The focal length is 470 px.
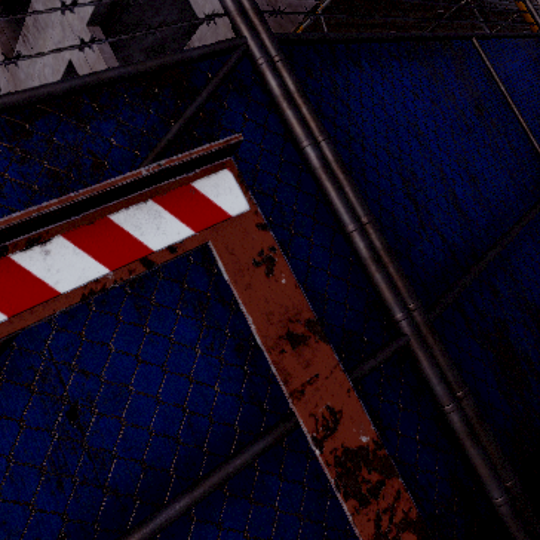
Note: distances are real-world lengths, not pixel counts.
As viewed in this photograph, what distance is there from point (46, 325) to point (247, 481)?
68cm

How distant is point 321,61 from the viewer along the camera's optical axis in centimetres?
182

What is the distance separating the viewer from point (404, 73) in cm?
221

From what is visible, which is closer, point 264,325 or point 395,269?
point 264,325

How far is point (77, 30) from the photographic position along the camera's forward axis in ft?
31.7

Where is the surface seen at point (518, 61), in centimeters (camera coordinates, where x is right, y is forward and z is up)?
(197, 339, 164)

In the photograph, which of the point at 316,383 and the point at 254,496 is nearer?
the point at 316,383

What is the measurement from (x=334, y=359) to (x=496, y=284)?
1.26 meters

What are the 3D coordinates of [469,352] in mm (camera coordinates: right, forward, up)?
(756, 1785, -297)

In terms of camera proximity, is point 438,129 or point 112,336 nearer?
point 112,336

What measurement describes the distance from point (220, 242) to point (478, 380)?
1189mm

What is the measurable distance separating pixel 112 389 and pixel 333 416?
1.93 feet

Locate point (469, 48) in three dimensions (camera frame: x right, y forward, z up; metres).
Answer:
(1.33, 2.87, 1.47)

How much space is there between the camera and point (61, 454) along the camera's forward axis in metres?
1.28

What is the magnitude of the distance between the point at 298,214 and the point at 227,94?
0.47 m

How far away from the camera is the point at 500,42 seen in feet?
10.8

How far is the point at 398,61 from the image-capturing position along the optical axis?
2.22 m

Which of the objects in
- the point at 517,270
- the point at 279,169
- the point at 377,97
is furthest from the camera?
the point at 517,270

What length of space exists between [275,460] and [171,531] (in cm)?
31

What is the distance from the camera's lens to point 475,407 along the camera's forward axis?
5.16ft

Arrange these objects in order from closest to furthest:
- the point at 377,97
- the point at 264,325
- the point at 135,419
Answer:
the point at 264,325, the point at 135,419, the point at 377,97

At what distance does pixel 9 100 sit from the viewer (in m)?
1.26

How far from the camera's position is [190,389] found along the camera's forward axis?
4.48 ft
